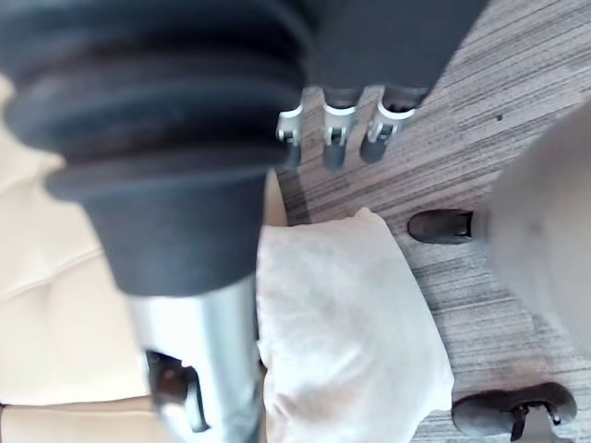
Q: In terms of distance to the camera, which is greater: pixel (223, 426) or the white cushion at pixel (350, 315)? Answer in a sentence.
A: Of pixel (223, 426) and the white cushion at pixel (350, 315), the one sitting further away is the white cushion at pixel (350, 315).
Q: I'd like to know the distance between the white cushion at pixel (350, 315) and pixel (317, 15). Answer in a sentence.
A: Measured point to point, the white cushion at pixel (350, 315) and pixel (317, 15) are 11.4 inches apart.
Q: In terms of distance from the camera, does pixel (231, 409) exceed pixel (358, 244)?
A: nope
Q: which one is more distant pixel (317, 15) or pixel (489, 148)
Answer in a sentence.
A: Between pixel (489, 148) and pixel (317, 15), the one that lies farther from the camera is pixel (489, 148).
